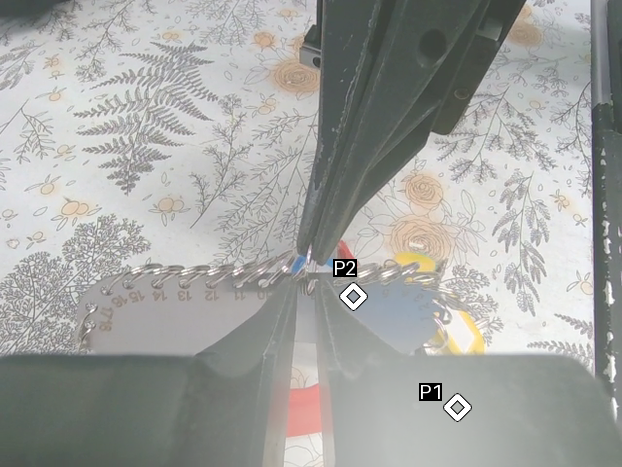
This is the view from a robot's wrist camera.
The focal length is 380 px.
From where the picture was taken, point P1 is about 3.1 centimetres away.
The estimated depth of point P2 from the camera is 15.7 centimetres.
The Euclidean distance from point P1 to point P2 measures 12.6 centimetres.
